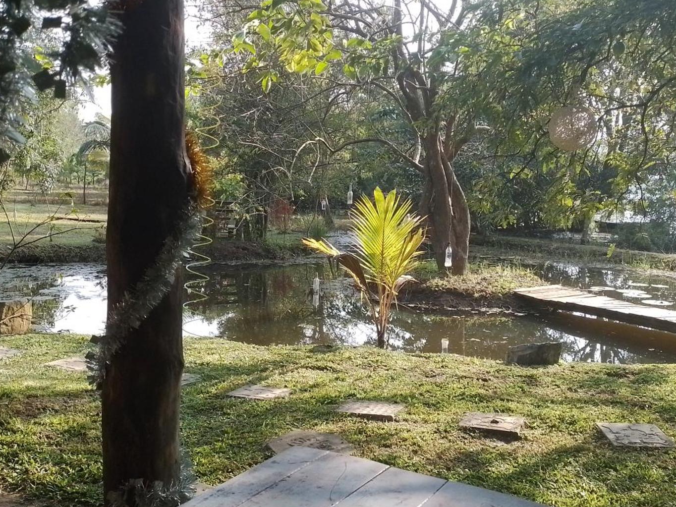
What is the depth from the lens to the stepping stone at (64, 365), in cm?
439.5
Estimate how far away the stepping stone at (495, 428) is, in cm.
333.8
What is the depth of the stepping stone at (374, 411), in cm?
357.6
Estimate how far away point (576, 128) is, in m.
4.00
